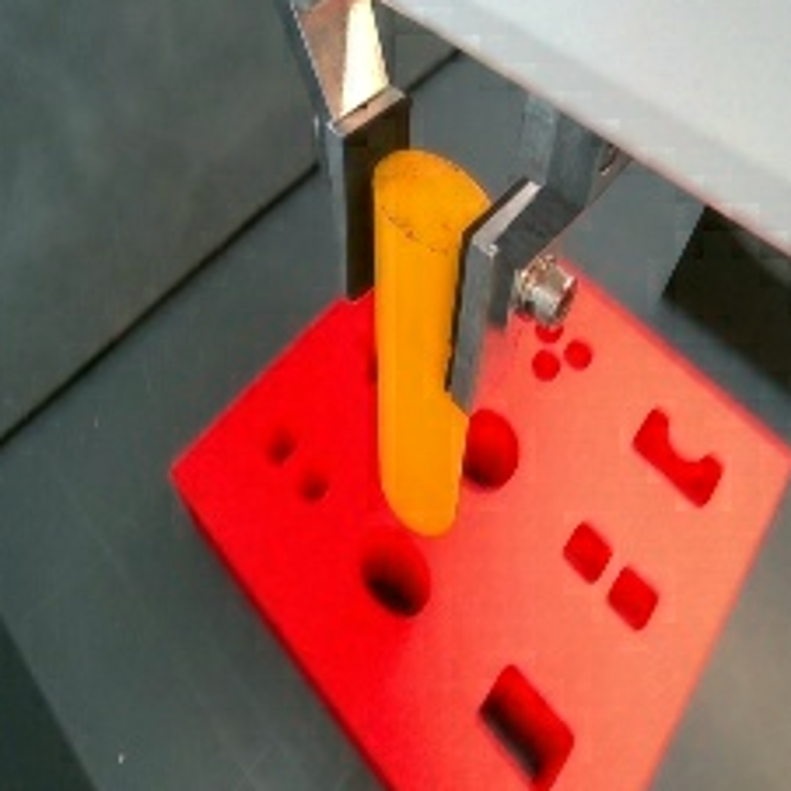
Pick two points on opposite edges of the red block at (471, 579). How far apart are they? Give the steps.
True size ≈ 22.8 cm
Edge pixels: (340, 719), (676, 362)
Size in the image = √((676 - 340)² + (719 - 362)²) = 490 px
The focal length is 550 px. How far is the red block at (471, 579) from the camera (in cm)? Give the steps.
Depth = focal length · true size / size in the image = 550 · 22.8 / 490 = 25.6 cm
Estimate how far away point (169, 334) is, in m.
0.365
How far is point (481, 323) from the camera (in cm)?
11.7
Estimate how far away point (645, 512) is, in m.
0.267
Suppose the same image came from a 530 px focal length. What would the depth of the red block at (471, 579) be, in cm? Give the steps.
Depth = focal length · true size / size in the image = 530 · 22.8 / 490 = 24.7 cm
